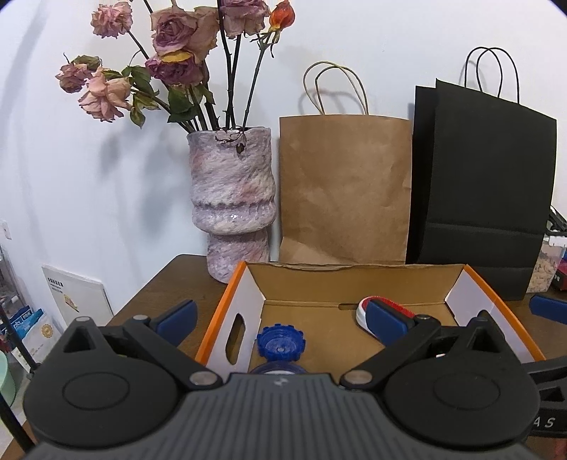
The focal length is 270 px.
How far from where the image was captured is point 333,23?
12.93 inches

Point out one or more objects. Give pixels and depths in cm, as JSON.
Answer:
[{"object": "black bag", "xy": [486, 184], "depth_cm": 28.7}, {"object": "brown bag", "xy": [346, 188], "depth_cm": 37.3}, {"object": "wooden table", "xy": [160, 283], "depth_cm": 41.4}, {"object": "vase", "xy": [232, 198], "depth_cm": 34.6}, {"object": "cardboard box", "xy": [354, 280], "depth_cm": 34.3}, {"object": "blue lid", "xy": [281, 345], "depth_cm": 26.8}]

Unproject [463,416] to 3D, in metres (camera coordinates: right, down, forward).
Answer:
(0.040, 0.040, 0.037)

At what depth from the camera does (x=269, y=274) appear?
349 mm

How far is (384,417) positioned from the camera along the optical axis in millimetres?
44

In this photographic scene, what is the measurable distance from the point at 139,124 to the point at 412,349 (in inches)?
14.83

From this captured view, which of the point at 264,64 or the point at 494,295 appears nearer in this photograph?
the point at 494,295

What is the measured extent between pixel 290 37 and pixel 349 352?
0.479 meters

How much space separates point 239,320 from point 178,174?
339mm

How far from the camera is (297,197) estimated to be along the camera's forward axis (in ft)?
1.341

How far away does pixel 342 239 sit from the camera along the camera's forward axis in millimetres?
393

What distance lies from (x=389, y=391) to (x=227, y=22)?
319mm

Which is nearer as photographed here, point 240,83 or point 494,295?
point 494,295

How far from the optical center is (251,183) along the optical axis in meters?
0.352

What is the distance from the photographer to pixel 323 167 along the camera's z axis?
379 mm

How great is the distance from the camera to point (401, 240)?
37.1 cm

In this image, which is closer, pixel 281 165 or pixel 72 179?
pixel 281 165

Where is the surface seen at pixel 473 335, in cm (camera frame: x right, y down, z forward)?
(7.1, 3.7, 7.4)
